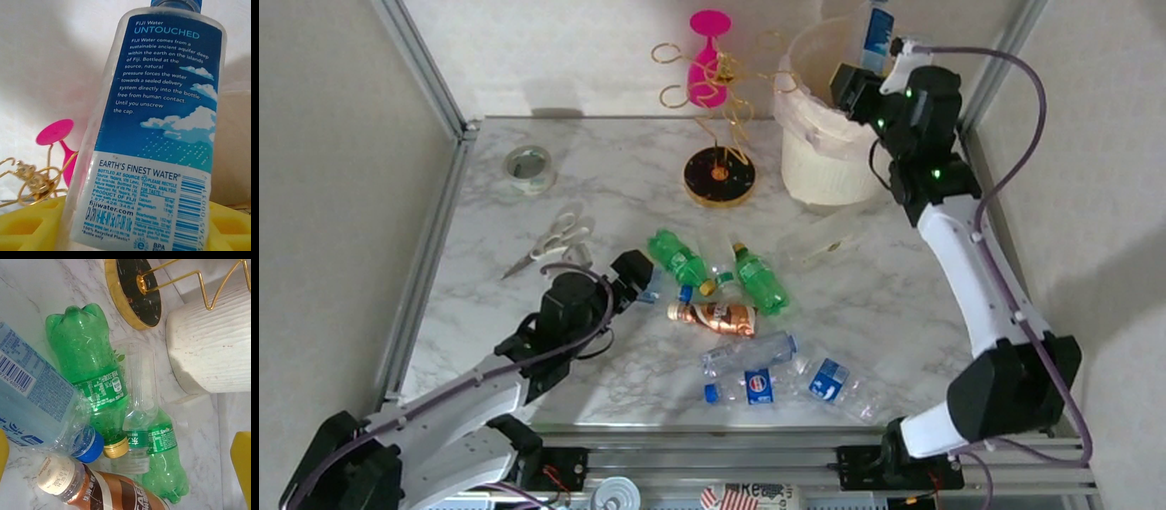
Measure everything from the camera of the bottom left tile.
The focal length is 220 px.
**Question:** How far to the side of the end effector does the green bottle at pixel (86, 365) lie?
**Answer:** It comes to 31 mm left.

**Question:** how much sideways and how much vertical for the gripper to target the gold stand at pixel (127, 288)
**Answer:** The offset is 10 mm right and 16 mm up.

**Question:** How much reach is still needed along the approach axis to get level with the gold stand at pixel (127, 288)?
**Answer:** 301 mm forward.

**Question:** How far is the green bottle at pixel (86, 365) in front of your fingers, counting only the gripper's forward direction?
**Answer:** 116 mm or so.

